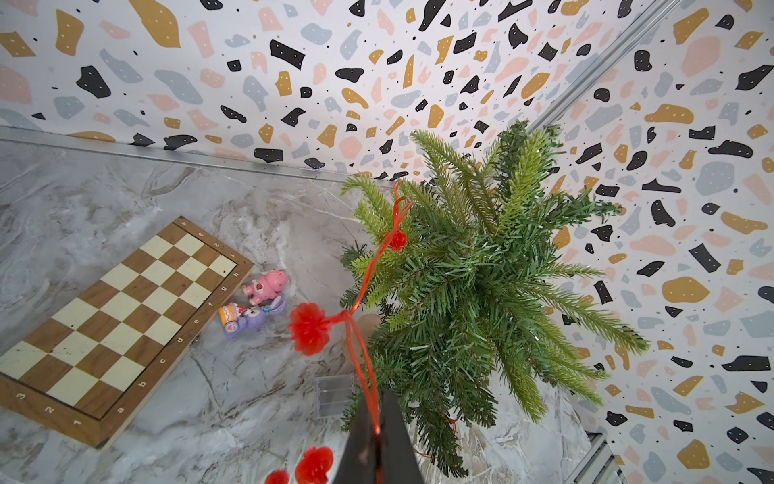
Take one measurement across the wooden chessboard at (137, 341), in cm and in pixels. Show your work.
Real size ≈ 12.5 cm
Opposite edges: (79, 295), (171, 369)
Size in the image = √((171 − 79)² + (369 − 295)²) = 118 px
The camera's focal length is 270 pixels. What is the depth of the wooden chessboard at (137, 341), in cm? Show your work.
Distance from the camera = focal length × real size ÷ size in the image = 270 × 12.5 ÷ 118 = 28.6 cm
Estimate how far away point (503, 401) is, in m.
0.576
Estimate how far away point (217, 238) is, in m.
0.435
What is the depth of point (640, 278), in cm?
62.3
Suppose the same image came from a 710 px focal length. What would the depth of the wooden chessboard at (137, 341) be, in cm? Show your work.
Distance from the camera = focal length × real size ÷ size in the image = 710 × 12.5 ÷ 118 = 75.2 cm
